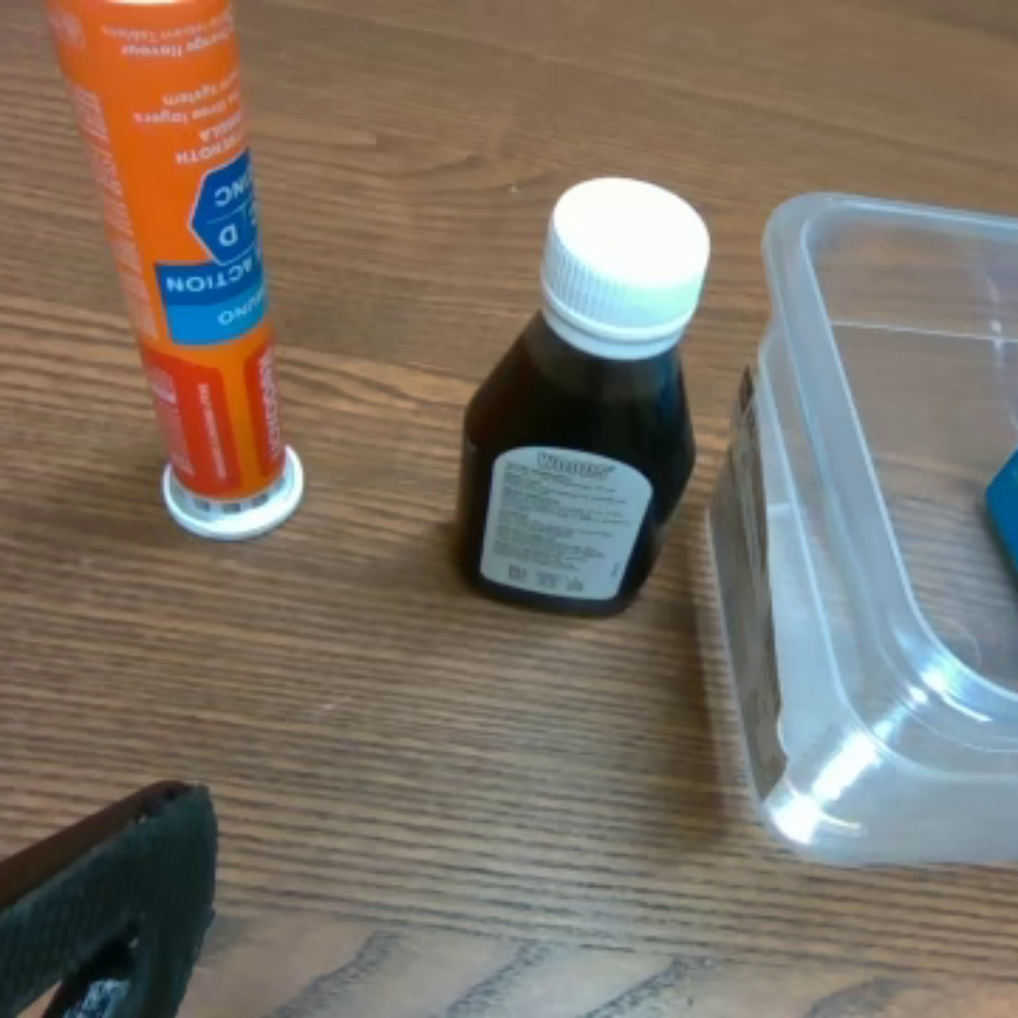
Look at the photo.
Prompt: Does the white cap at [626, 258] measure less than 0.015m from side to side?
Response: no

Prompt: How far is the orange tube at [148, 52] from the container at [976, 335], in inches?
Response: 8.2

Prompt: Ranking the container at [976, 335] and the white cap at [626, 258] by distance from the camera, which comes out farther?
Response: container

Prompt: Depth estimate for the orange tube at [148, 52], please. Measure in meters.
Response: 0.139

